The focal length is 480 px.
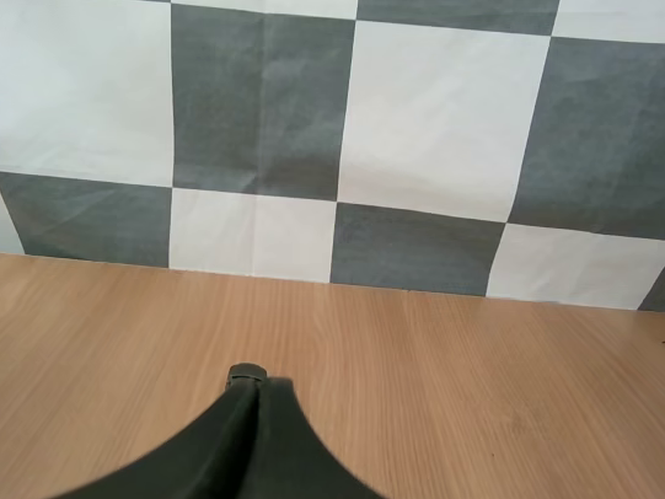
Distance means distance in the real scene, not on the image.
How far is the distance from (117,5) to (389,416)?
397 mm

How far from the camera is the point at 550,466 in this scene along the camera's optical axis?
0.967 feet

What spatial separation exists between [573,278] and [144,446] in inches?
16.02

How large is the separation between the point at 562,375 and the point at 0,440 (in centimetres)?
39.2

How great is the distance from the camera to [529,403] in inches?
13.60

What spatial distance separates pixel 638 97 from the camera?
39.7 centimetres

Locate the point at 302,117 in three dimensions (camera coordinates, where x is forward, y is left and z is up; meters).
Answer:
(0.430, 0.027, 0.118)

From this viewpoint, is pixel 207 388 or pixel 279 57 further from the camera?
pixel 279 57

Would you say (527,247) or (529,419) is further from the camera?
(527,247)

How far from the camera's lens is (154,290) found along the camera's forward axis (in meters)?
0.421

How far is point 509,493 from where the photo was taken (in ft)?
0.896

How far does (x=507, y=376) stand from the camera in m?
0.370

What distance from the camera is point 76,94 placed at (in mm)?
420

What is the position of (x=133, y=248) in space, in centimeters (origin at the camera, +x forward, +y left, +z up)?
(45.4, 19.3, 0.0)

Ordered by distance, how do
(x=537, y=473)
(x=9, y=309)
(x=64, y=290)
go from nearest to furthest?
(x=537, y=473) → (x=9, y=309) → (x=64, y=290)

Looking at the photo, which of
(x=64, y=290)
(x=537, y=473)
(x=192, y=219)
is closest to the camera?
(x=537, y=473)

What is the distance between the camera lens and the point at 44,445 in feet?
0.858

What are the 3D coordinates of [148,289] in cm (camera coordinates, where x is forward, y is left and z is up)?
(41.9, 16.5, -3.6)

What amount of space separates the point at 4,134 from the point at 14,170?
0.032 meters

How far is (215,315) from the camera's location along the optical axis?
0.397 m

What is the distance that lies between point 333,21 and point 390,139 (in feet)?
0.356

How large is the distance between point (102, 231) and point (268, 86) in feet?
0.684

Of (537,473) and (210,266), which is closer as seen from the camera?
(537,473)
